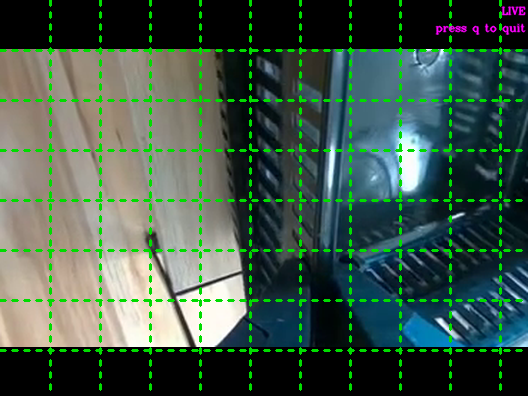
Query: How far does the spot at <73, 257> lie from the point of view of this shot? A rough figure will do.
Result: Depth: 22 centimetres.
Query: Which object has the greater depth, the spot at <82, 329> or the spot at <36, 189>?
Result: It's the spot at <82, 329>.
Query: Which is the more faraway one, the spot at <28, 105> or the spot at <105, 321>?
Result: That's the spot at <105, 321>.
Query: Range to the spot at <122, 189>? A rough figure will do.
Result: 22 centimetres, roughly.
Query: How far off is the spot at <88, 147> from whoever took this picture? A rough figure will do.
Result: 21 centimetres or so.
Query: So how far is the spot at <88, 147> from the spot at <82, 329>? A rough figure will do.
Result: That's roughly 10 centimetres.
